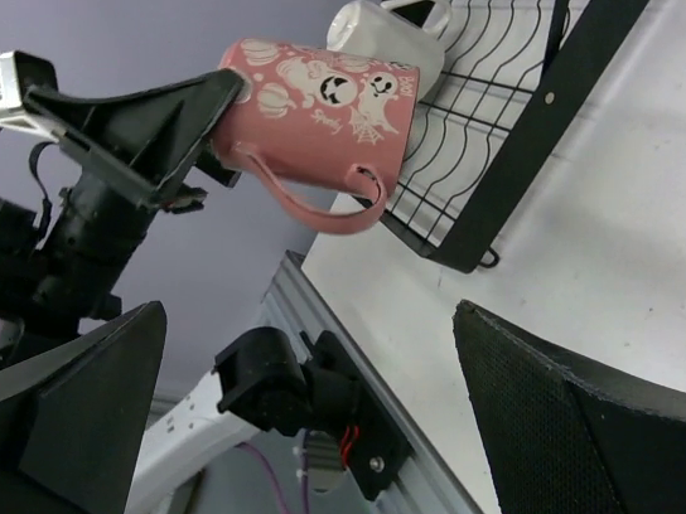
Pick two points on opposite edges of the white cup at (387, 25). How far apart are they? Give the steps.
Real size ≈ 11.5 cm
Edge pixels: (349, 3), (444, 58)
Size in pixels = √((444 − 349)² + (58 − 3)²) = 110 px
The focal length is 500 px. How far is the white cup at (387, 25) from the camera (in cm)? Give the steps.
Distance = focal length × real size / size in pixels = 500 × 11.5 / 110 = 52.3 cm
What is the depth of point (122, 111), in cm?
28.8
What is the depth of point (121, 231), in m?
0.334
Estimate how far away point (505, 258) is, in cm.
42.0
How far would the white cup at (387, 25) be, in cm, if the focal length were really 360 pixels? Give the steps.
Distance = focal length × real size / size in pixels = 360 × 11.5 / 110 = 37.6 cm
